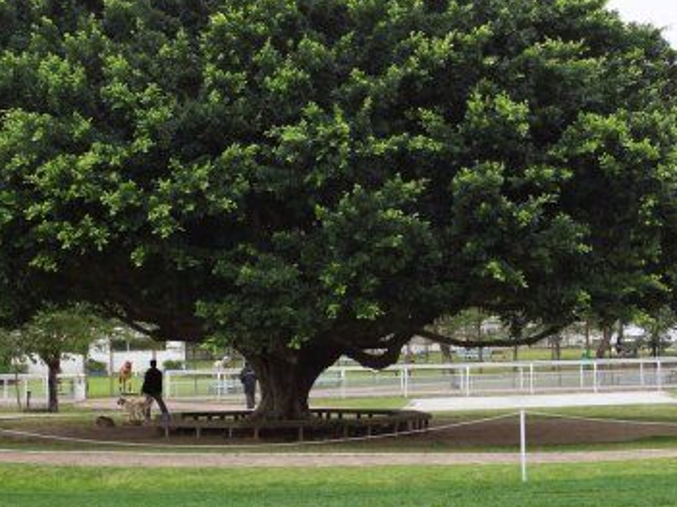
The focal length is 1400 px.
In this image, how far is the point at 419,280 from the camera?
81.6 feet

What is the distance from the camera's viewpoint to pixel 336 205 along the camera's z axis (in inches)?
975

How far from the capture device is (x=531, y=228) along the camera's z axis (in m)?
24.4

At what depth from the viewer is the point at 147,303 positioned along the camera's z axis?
1136 inches

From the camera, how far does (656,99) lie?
28.0 metres

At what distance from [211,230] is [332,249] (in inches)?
124

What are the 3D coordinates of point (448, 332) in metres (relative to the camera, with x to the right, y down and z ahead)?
(5.53, 3.98, 70.73)

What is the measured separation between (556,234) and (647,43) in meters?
8.36

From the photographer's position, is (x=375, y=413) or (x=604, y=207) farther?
(x=375, y=413)

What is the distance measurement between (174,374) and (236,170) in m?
27.1

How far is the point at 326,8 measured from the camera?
2593 centimetres

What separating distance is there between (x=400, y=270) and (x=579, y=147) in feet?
12.5

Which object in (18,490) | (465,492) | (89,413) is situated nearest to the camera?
(465,492)

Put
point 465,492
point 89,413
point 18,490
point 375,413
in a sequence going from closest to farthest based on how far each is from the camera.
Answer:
point 465,492
point 18,490
point 375,413
point 89,413

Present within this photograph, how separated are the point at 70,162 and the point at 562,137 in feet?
28.5

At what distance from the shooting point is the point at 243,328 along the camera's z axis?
24.5 metres

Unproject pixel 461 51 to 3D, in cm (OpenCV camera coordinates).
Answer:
(224, -367, 2546)

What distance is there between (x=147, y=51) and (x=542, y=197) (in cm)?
787

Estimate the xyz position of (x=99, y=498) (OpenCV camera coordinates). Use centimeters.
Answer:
(-340, 348, 1983)

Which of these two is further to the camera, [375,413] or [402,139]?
[375,413]

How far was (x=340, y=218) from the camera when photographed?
77.2ft

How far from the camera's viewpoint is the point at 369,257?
2359 centimetres

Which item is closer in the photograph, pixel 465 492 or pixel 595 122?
pixel 465 492
